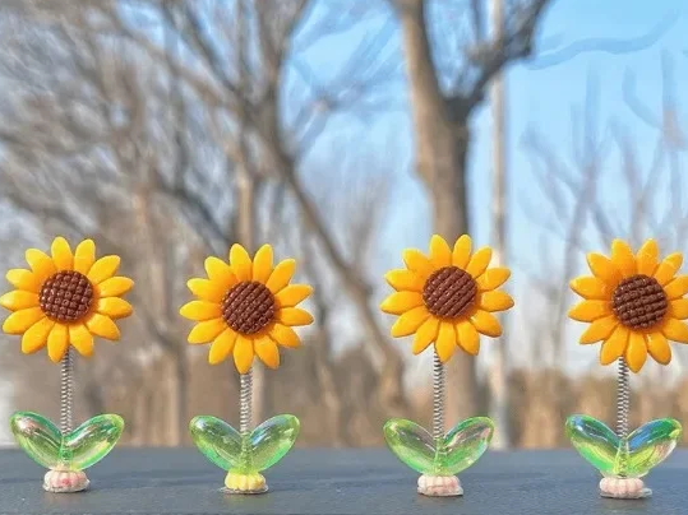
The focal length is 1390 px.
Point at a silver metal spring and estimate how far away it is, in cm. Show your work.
Pixel: (438, 399)
Opposite edges: (437, 353), (437, 440)
Size in the image = 440 − 353 = 87 px
Physical size ≈ 2.0 cm
Depth = focal length × physical size ÷ size in the image = 1390 × 2.0 ÷ 87 = 32.0 cm
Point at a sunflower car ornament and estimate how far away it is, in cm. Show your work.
Pixel: (448, 325)
Opposite edges: (435, 496), (461, 236)
Size in the image = √((461 − 435)² + (496 − 236)²) = 261 px
Physical size ≈ 6.0 cm
Depth = focal length × physical size ÷ size in the image = 1390 × 6.0 ÷ 261 = 32.0 cm
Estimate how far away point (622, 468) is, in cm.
31.3
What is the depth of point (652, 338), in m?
0.317
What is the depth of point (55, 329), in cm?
32.2
